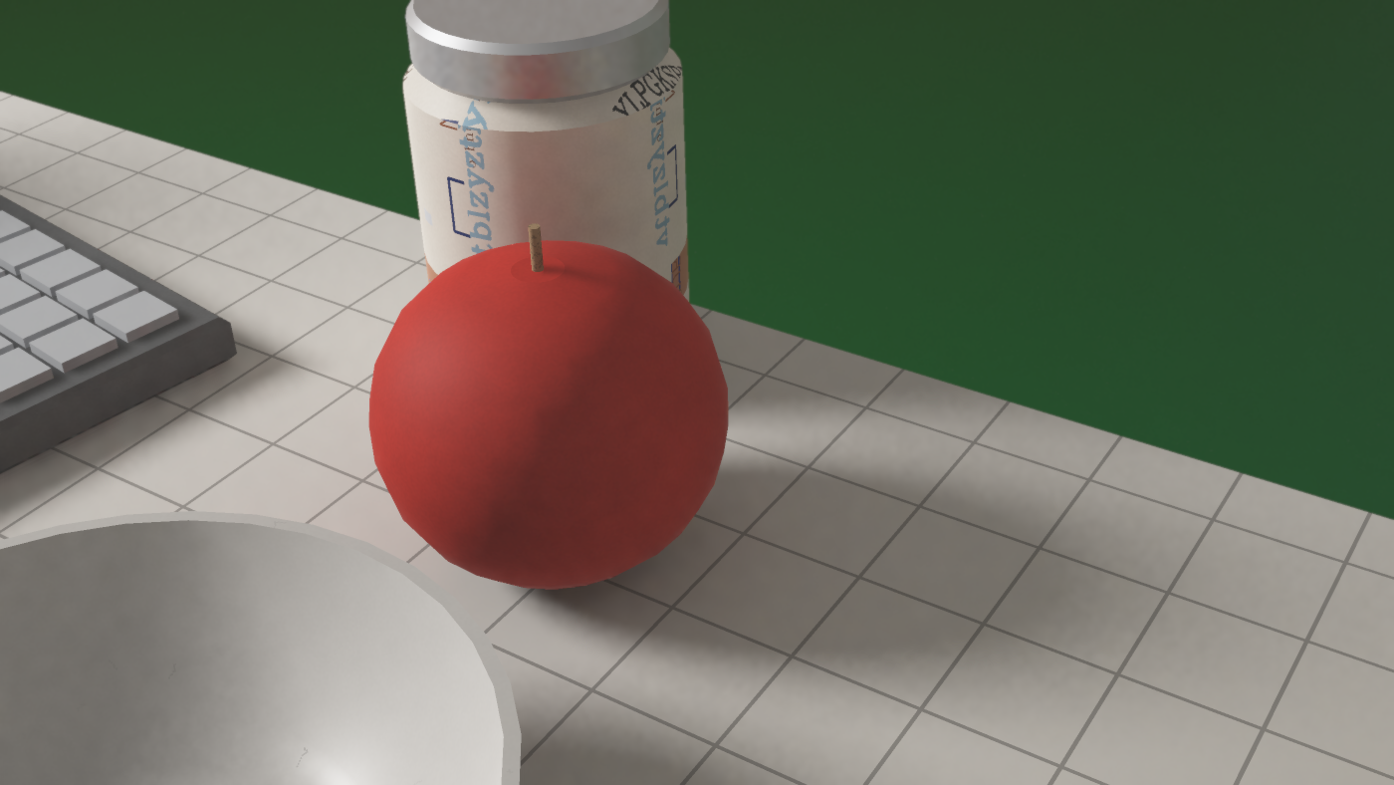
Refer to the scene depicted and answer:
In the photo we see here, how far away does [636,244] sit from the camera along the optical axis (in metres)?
0.42

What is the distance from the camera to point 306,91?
298.7cm

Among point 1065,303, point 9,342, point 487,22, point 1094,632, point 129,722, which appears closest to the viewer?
point 129,722

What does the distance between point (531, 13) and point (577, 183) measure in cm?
4.3

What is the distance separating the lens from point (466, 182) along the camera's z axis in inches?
16.06

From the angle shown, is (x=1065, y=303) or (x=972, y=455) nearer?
(x=972, y=455)

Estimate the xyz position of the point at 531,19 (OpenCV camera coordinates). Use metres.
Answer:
(-0.040, -0.089, 0.401)

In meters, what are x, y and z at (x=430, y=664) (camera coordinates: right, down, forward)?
(-0.050, 0.051, 0.314)

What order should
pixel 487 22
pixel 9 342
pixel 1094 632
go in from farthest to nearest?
pixel 9 342
pixel 487 22
pixel 1094 632

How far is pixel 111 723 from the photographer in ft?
1.09

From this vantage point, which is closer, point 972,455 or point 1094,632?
point 1094,632

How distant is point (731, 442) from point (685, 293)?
0.05m

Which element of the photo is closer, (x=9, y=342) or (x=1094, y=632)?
(x=1094, y=632)

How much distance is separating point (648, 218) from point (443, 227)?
5.2cm

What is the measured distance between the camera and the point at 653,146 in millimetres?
413

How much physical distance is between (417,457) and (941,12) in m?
3.03

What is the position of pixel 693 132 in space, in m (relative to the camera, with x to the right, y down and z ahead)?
(-0.006, -0.434, 2.802)

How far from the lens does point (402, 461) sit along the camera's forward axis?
1.142ft

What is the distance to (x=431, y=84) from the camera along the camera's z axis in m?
0.41

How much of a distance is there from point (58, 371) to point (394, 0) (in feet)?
10.03

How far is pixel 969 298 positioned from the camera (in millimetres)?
2330

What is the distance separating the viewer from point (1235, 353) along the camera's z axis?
2.20 metres

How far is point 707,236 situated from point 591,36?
83.18 inches
